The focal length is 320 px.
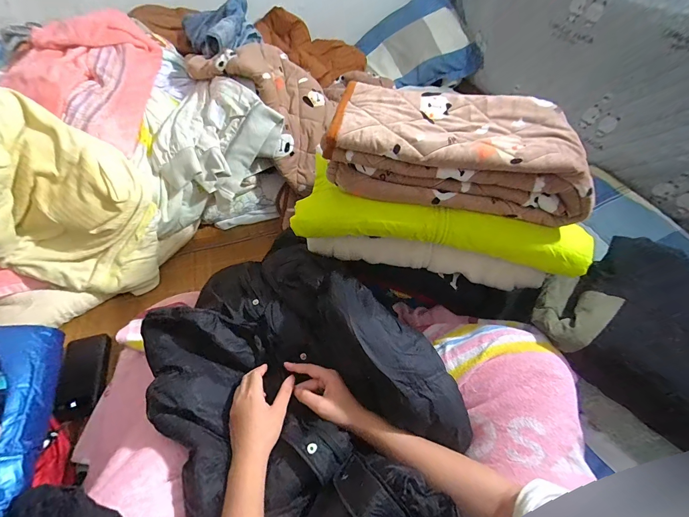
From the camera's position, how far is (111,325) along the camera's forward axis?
0.698 meters

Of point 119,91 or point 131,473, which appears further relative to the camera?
point 119,91

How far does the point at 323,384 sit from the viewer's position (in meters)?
0.487

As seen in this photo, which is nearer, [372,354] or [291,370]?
[372,354]

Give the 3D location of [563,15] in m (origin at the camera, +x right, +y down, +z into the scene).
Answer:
(0.645, -0.715, 0.927)

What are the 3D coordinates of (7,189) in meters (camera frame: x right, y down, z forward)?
(-0.617, -0.127, 0.578)

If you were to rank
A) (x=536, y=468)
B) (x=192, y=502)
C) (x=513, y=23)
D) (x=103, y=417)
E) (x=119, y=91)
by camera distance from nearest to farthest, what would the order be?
1. (x=192, y=502)
2. (x=536, y=468)
3. (x=103, y=417)
4. (x=119, y=91)
5. (x=513, y=23)

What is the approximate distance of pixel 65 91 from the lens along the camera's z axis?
2.335 feet

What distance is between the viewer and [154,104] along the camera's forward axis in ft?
2.557

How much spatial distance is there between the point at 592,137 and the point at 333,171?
899mm

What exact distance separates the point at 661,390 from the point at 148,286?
980mm

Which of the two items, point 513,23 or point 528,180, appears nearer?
point 528,180

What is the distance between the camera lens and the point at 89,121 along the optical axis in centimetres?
71.0

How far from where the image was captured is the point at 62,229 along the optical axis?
656 mm

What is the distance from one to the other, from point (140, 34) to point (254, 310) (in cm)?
83.8

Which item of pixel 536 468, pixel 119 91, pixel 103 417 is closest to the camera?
pixel 536 468

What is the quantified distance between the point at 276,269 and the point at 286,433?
0.973 ft

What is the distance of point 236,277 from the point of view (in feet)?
2.113

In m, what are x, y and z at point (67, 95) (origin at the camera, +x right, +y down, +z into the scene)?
(-0.626, -0.368, 0.711)

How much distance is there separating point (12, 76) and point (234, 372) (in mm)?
875

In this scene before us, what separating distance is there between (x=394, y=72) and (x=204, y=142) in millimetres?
933

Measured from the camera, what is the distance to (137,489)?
378 mm

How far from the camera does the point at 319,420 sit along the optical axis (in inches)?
17.68
